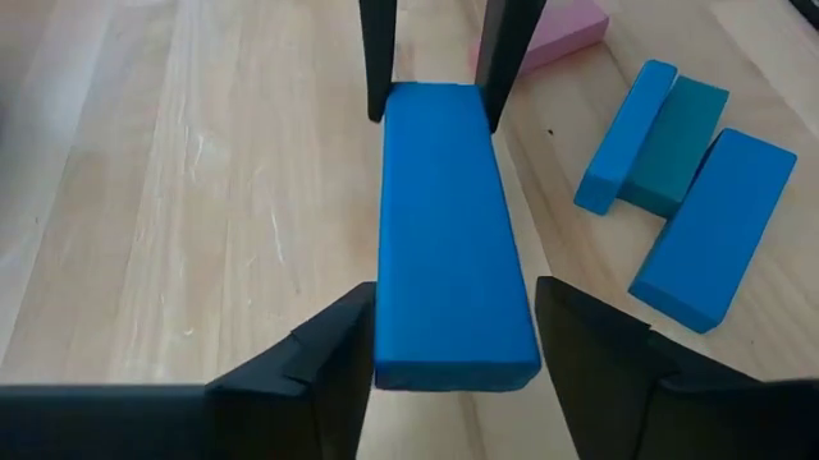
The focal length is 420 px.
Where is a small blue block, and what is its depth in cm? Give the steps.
Location: (609, 166)
Endpoints: (610, 127), (642, 144)
Apparent size = sqrt((642 - 610)**2 + (144 - 127)**2) = 36 px
Physical size ~ 1.5 cm
Depth = focal length * physical size / apparent size = 420 * 1.5 / 36 = 17.5 cm
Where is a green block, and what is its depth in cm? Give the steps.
Location: (678, 139)
Endpoints: (649, 133), (702, 158)
Apparent size = sqrt((702 - 649)**2 + (158 - 133)**2) = 59 px
Physical size ~ 2.4 cm
Depth = focal length * physical size / apparent size = 420 * 2.4 / 59 = 17.1 cm
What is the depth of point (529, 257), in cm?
17.5
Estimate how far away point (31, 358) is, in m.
0.171
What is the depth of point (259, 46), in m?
0.259
